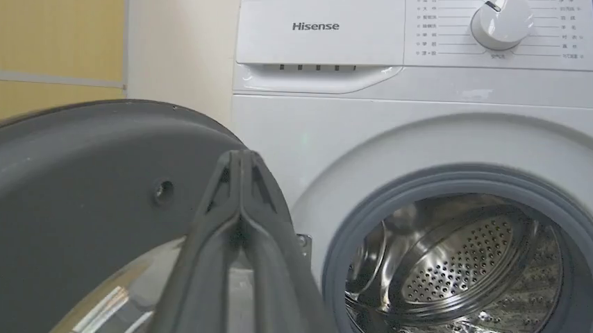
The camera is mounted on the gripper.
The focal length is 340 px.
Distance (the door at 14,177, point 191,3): 33 in
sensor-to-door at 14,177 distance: 6 in
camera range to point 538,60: 15 in
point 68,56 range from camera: 28 in
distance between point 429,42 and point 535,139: 6 in
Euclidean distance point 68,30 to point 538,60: 35 in
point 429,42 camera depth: 15 in
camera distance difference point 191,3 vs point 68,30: 6 in
